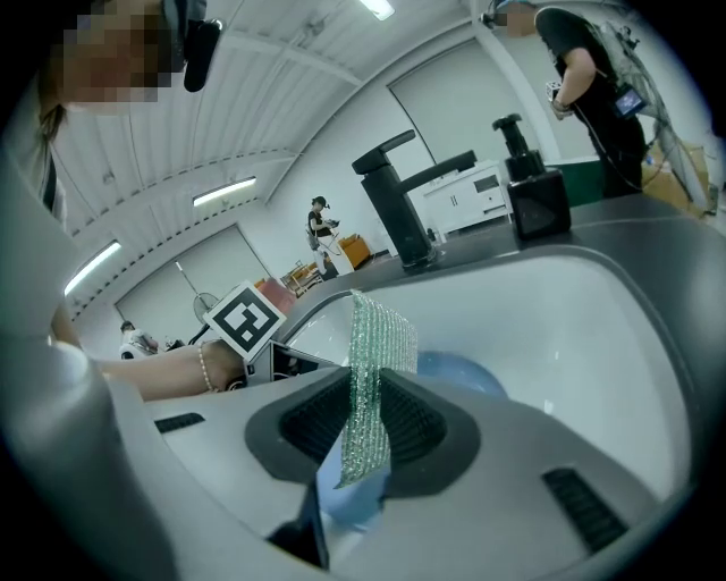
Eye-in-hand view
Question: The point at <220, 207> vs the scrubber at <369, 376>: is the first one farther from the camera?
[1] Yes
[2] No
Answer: 1

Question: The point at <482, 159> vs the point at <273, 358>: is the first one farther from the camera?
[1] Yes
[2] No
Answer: 1

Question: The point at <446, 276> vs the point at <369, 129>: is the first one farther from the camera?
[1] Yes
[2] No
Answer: 2

